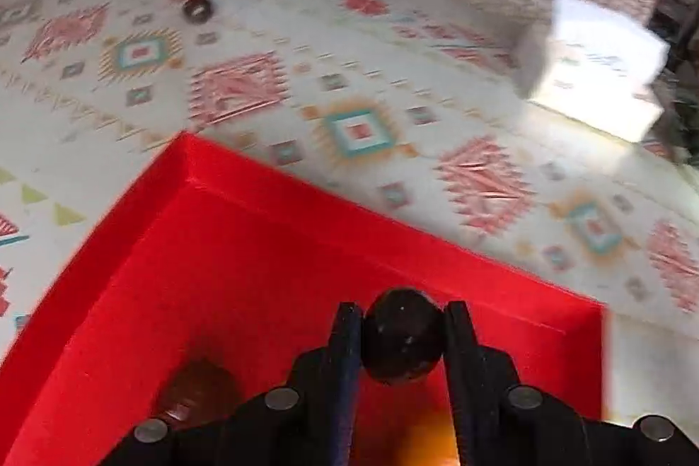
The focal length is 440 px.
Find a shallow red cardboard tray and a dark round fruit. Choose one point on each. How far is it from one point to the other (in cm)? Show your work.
Shallow red cardboard tray: at (221, 259), depth ≈ 19.3 cm
Dark round fruit: at (402, 325), depth ≈ 11.1 cm
Gap in the image plane ≈ 8.6 cm
Depth gap = 19.3 - 11.1 = 8.2 cm
Straight-line distance = √(gap in the image plane² + depth gap²) = √(8.6² + 8.2²) = 11.9 cm
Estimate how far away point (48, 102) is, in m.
0.216
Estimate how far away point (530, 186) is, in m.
0.310
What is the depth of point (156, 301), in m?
0.167
